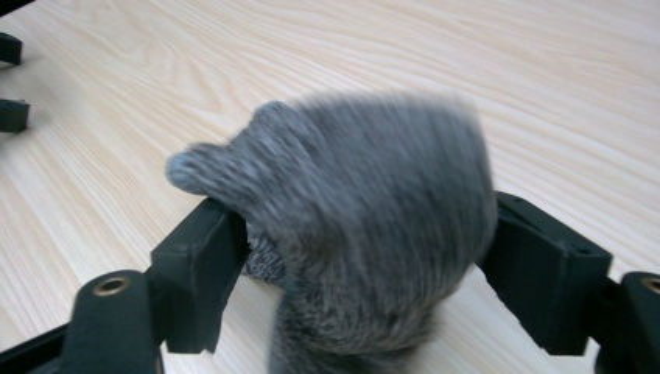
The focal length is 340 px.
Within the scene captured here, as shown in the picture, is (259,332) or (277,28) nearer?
(259,332)

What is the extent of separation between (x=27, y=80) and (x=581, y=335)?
0.406 m

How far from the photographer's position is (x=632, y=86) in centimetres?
22.8

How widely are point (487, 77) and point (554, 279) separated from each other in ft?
0.695

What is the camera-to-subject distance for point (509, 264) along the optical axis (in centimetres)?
8.3

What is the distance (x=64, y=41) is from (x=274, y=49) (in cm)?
21.1

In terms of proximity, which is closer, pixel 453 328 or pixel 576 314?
pixel 576 314

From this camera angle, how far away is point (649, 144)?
20.4 centimetres

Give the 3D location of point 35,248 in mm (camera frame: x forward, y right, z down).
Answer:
(201, -176, 36)

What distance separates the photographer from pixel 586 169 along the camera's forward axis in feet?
0.648

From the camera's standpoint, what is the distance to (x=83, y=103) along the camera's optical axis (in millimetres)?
269

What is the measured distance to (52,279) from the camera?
0.620 ft

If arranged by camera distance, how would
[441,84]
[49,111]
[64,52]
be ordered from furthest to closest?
[64,52] → [49,111] → [441,84]

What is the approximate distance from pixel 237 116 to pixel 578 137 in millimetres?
226

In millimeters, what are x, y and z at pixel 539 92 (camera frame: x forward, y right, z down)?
(232, 146, -66)

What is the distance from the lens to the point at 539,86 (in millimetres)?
235

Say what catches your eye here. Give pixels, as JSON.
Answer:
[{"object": "bunched grey cloth", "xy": [351, 218]}]

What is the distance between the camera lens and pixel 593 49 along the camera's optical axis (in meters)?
0.251
